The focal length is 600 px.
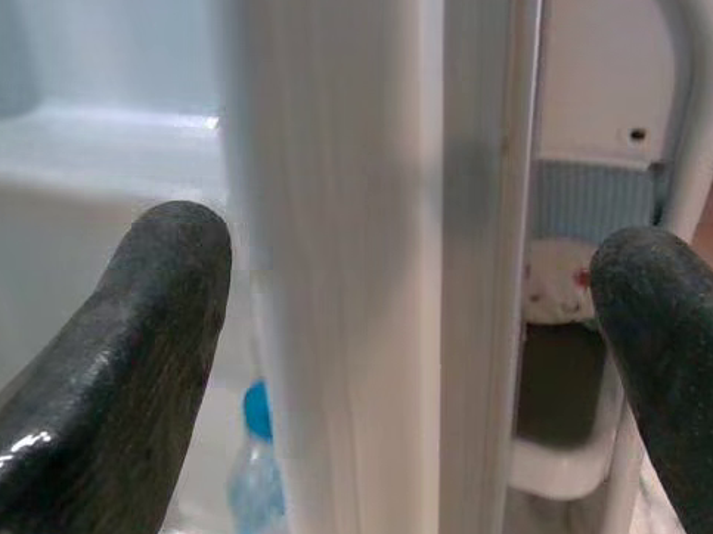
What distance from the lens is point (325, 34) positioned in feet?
0.52

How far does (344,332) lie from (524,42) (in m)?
0.12

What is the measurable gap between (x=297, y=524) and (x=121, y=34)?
22.0cm

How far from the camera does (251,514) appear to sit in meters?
0.31

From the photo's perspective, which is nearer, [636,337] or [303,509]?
[636,337]

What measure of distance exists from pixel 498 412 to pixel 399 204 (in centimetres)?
11.7

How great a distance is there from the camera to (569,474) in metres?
0.43

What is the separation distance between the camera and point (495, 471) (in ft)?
0.93

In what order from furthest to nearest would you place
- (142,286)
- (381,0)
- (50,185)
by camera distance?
(50,185), (381,0), (142,286)

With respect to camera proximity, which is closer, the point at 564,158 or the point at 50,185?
the point at 50,185

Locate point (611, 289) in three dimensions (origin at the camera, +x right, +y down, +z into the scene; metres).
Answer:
(0.040, 0.004, 0.093)

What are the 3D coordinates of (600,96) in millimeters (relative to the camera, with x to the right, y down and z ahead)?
(136, -95, 324)

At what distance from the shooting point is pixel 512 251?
9.20 inches

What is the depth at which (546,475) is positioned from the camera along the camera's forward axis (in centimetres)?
43.4

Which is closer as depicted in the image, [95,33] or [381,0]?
[381,0]

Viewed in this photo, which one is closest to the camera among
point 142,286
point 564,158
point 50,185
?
point 142,286

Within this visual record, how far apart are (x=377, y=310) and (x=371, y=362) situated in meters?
0.02

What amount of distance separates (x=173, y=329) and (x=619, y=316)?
0.07 meters

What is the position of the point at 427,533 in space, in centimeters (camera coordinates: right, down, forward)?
(3.5, 13.3, 30.1)

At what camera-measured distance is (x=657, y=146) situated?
0.34 meters

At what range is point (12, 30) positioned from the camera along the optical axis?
0.960ft

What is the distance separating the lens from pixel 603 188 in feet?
1.23

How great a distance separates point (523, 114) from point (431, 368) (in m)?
0.11
